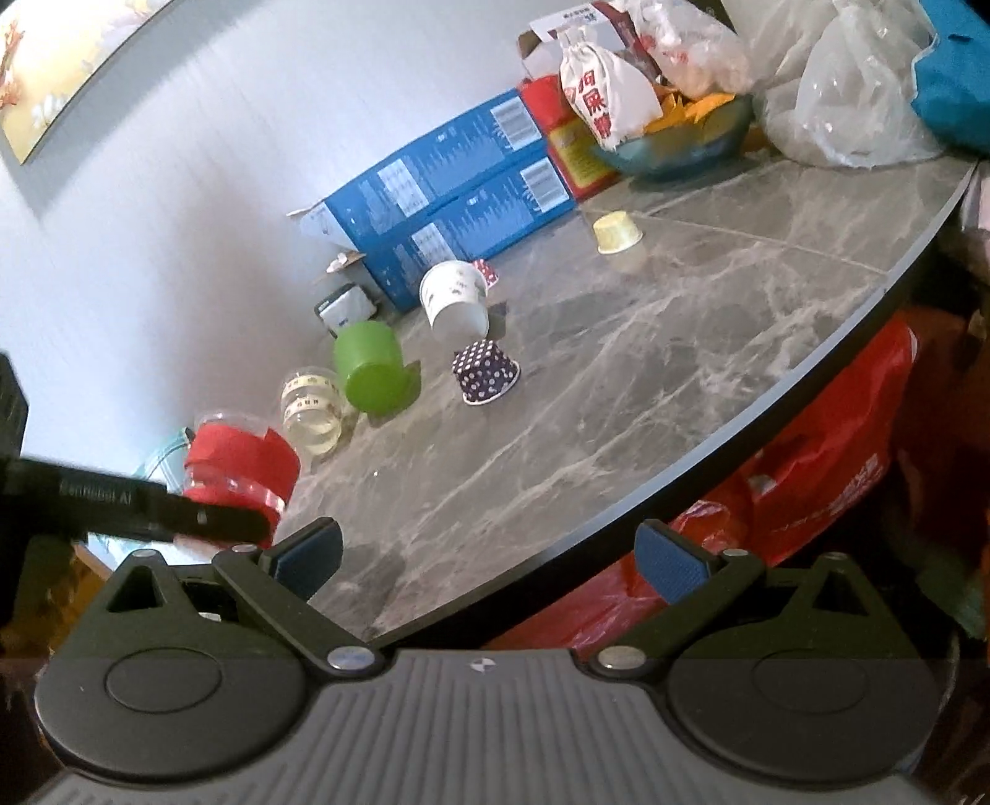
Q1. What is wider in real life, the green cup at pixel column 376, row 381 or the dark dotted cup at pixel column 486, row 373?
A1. the green cup

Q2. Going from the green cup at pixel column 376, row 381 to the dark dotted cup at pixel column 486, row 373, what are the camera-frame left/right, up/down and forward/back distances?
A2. 9.6 centimetres to the right, 0.0 centimetres up, 7.1 centimetres back

